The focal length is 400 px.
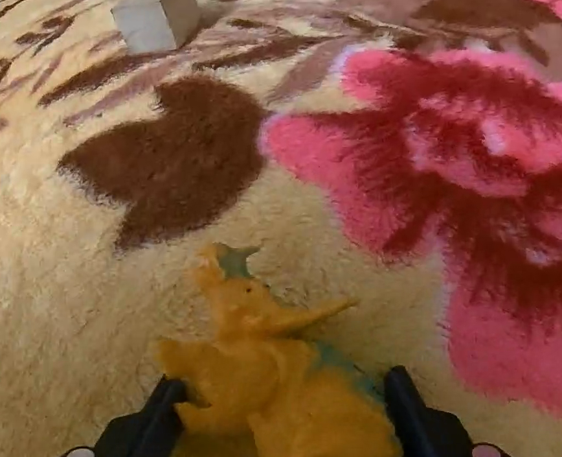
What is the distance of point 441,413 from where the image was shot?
84 millimetres

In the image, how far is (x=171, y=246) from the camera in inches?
5.60

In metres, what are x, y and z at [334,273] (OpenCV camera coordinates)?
(0.017, 0.014, 0.127)

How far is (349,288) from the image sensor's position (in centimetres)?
12.3

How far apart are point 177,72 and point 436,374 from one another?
184 millimetres

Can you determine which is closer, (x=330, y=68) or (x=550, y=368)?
(x=550, y=368)

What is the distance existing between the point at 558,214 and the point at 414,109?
0.240 feet

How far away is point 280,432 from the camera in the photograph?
0.082m

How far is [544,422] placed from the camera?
0.300 feet

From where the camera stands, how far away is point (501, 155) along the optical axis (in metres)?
0.139

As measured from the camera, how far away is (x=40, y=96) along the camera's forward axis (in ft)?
0.712

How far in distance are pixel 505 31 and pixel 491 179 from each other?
0.130 meters

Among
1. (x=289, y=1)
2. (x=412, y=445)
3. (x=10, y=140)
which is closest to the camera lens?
(x=412, y=445)

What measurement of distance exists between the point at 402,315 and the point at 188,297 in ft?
0.229

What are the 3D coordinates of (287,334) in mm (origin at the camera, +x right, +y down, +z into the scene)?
(2, 27, 98)

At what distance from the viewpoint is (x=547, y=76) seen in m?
0.167

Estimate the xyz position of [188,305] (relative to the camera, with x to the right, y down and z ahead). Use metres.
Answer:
(-0.031, 0.025, 0.128)

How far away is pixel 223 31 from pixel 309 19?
0.050 metres

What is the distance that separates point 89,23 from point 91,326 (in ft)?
0.828

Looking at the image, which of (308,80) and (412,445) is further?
(308,80)

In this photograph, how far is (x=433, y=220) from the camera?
0.429 ft

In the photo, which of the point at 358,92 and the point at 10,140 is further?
the point at 10,140

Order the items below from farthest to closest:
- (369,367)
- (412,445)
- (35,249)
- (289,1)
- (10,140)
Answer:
(289,1) > (10,140) > (35,249) > (369,367) > (412,445)
